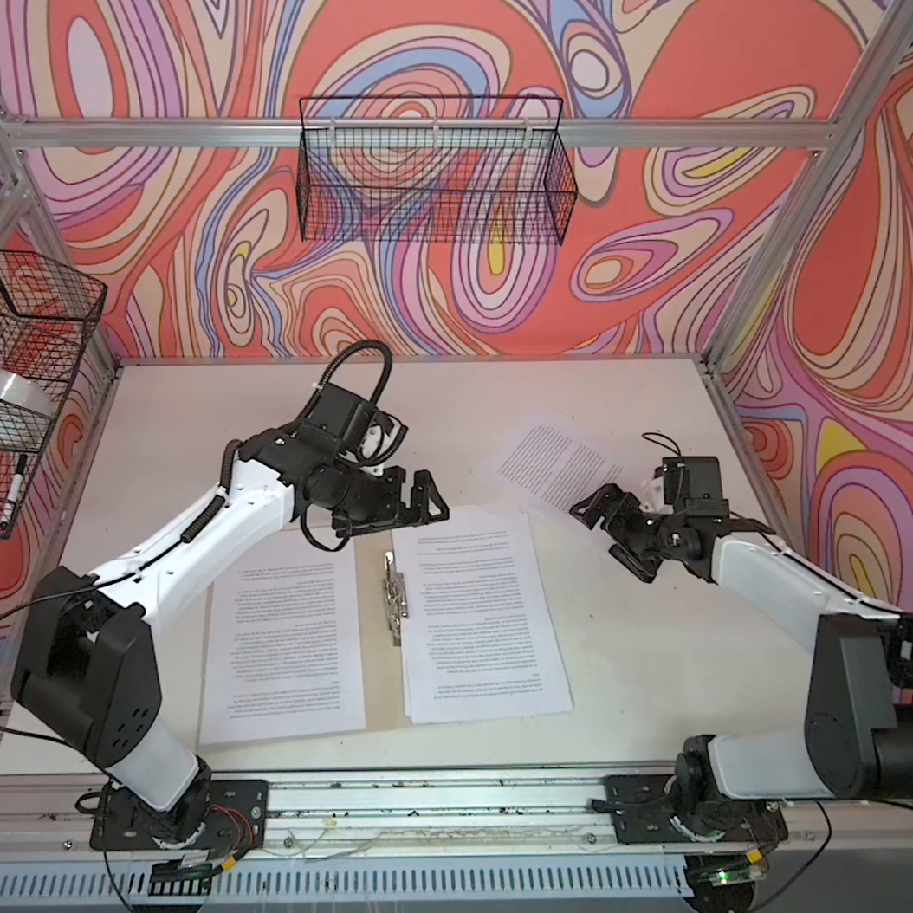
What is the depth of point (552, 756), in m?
0.800
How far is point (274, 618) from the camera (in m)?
0.905
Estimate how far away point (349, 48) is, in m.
0.865
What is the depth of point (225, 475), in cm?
55.5
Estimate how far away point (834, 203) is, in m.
0.962
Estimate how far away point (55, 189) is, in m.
0.988
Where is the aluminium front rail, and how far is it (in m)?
(624, 843), 0.732 m
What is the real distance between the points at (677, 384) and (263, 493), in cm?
96.6
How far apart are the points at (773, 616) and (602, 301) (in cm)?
72.9
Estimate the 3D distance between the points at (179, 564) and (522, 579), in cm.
59.3
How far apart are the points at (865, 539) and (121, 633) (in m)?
0.971
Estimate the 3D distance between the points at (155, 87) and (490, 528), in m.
0.807
